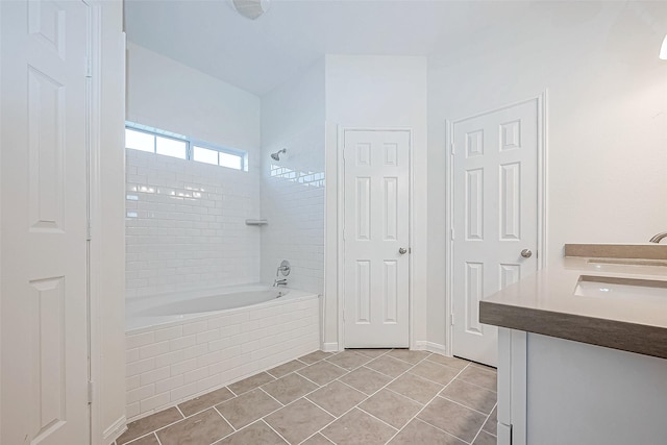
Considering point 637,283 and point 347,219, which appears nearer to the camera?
point 637,283

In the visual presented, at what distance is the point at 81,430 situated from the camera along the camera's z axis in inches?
47.9

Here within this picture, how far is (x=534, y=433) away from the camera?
0.57 m

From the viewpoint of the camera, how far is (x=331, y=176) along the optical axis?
2631 millimetres

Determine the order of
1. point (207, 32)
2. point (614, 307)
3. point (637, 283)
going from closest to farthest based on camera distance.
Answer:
point (614, 307), point (637, 283), point (207, 32)

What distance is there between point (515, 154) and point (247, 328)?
7.69 ft

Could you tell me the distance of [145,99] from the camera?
8.57ft

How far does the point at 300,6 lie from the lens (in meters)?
2.10

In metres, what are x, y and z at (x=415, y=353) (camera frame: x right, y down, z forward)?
(0.70, 1.13, 2.44)

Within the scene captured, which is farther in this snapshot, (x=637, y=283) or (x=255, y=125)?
(x=255, y=125)

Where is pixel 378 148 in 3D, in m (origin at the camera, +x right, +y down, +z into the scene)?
(0.42, -0.68, 2.61)

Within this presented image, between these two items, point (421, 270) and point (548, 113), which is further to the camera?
point (421, 270)

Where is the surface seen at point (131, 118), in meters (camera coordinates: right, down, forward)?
(-1.79, -0.92, 2.52)

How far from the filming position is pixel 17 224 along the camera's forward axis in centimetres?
96

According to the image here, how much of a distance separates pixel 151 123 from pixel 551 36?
10.8 feet

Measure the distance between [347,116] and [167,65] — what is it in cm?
181

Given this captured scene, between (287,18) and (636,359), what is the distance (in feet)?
8.75

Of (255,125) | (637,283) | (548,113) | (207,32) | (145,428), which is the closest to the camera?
(637,283)

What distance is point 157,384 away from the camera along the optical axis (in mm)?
1658

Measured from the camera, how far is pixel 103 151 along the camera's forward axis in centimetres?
136

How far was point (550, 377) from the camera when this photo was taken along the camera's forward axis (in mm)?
552

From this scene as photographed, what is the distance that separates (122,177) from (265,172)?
6.59 ft

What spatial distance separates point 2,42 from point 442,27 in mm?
2539
